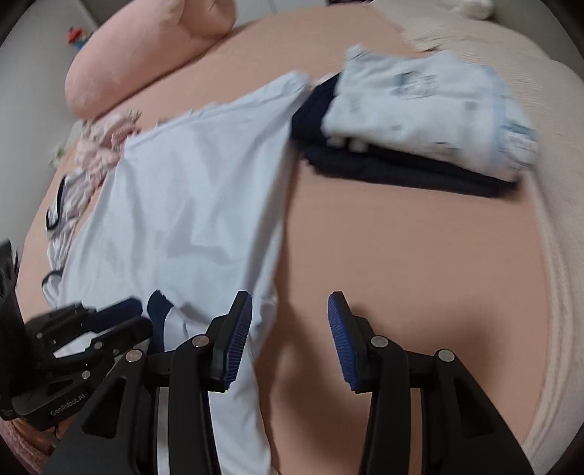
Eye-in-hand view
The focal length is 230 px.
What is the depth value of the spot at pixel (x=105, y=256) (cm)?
Estimated at 22.9 centimeters.

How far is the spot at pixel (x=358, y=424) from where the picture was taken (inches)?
The depth is 4.3 inches.

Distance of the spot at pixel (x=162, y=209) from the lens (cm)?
Estimated at 23.1 centimeters.

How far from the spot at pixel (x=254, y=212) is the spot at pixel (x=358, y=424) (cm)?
Somewhere around 17.8 centimeters.

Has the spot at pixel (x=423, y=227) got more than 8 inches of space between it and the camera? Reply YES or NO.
NO

